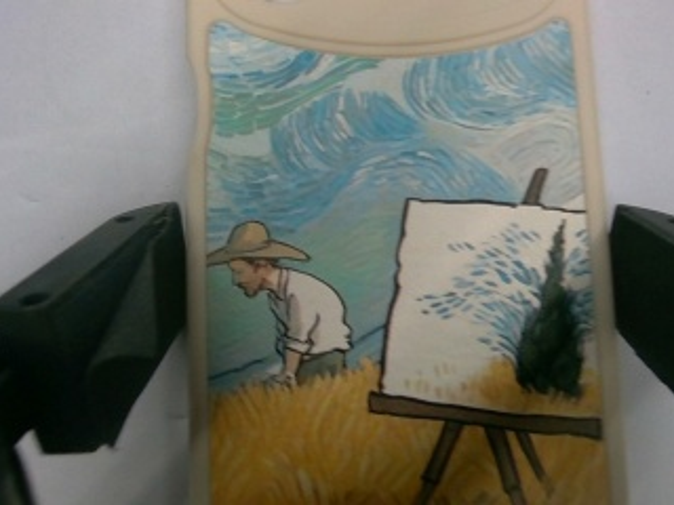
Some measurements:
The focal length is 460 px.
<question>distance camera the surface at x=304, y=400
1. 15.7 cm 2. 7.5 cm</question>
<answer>2.</answer>
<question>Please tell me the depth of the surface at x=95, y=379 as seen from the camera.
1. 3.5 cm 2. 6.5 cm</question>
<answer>2.</answer>
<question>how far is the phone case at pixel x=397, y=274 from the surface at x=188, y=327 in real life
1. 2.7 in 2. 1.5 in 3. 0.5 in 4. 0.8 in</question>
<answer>2.</answer>
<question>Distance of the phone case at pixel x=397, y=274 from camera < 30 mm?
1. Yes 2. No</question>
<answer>2.</answer>
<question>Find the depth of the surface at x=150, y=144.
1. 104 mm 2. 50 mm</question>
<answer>1.</answer>
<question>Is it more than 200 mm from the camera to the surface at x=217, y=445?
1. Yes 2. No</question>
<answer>2.</answer>
